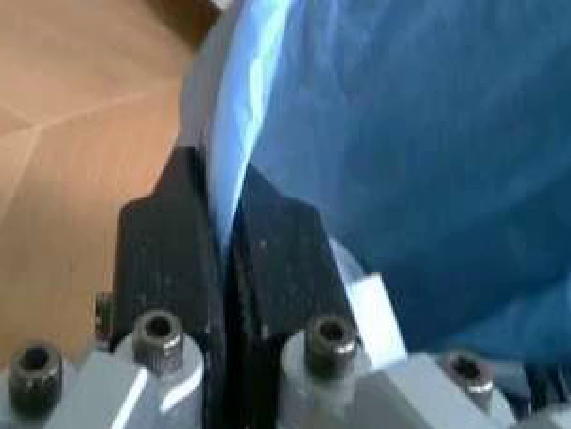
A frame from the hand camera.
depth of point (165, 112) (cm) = 56
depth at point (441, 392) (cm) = 8
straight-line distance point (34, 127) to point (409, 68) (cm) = 37
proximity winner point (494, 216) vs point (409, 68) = point (409, 68)
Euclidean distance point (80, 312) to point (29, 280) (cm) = 4
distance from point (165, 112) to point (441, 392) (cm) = 50
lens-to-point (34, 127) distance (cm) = 50
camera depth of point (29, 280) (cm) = 44
